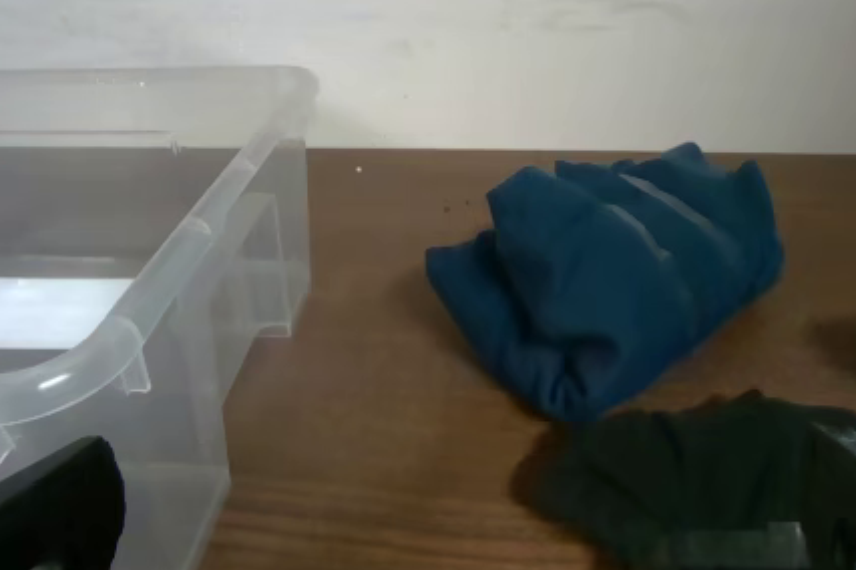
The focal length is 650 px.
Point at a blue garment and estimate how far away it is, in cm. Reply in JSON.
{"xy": [629, 249], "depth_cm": 30.5}
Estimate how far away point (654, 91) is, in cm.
57.8
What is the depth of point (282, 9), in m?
0.57
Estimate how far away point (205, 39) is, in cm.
59.3
